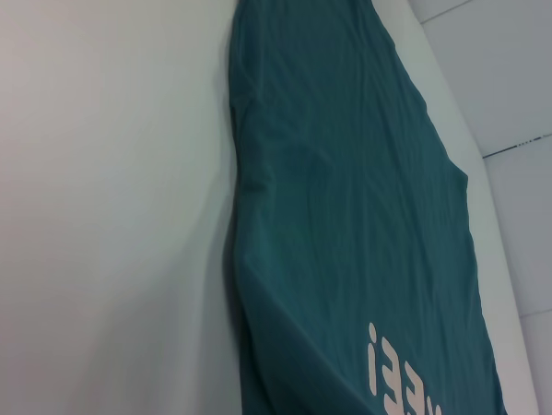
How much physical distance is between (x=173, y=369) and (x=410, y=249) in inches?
13.41

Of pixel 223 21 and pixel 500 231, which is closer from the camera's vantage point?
pixel 223 21

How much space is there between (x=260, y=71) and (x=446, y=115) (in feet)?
2.259

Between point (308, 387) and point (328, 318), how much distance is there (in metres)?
0.078

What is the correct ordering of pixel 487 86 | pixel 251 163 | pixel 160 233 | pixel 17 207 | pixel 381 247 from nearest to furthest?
pixel 17 207
pixel 160 233
pixel 251 163
pixel 381 247
pixel 487 86

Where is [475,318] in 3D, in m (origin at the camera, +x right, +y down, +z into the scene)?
(0.225, 0.126, 0.641)

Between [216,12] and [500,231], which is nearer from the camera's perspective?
[216,12]

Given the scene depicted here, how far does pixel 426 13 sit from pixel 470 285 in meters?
0.524

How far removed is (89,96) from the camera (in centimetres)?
20.7

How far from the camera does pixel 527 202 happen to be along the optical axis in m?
1.106

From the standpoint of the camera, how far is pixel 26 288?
15.9 centimetres

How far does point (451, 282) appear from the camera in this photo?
59.7 cm

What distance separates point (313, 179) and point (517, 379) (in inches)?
23.48

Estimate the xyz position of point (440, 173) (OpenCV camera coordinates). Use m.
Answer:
(0.212, -0.043, 0.727)

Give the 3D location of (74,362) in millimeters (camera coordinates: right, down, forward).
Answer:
(-59, 46, 165)

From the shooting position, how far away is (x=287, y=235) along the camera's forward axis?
29.5cm

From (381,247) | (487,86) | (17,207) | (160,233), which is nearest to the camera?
(17,207)

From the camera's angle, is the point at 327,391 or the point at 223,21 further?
the point at 223,21

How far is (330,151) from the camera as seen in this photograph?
15.75 inches

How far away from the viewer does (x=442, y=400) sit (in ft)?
1.477

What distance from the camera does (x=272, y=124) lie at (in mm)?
318

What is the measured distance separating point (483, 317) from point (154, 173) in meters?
0.566

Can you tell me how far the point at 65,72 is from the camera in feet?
0.655
